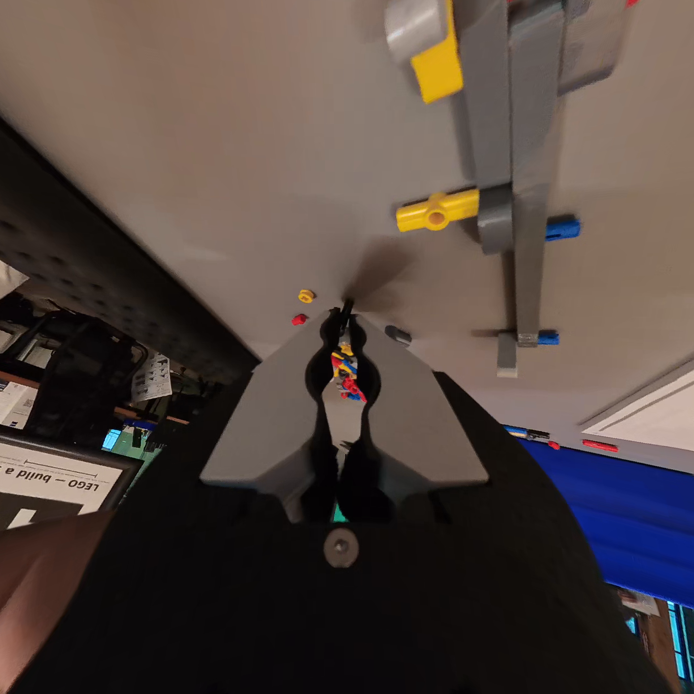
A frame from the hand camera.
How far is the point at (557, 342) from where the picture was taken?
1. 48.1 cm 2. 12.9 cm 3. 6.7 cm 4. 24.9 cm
2

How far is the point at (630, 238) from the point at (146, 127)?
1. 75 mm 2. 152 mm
2

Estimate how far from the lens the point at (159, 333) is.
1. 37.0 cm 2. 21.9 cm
2

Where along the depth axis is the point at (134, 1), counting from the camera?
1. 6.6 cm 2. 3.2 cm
1

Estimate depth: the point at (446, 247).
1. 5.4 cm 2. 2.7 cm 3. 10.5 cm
3

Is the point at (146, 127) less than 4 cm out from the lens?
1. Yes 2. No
2

